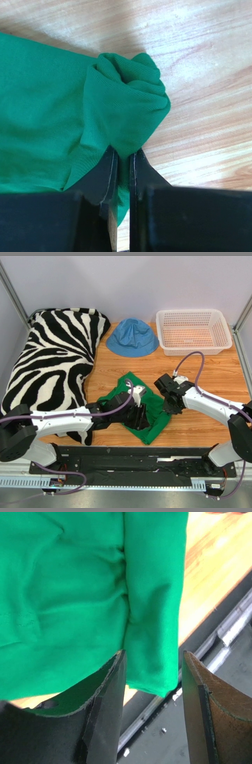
- How far away from the fingertips is the shirt at (20,589)?
1: 463 mm
2: 47 mm
3: 101 mm
4: 216 mm
- 3: 101 mm
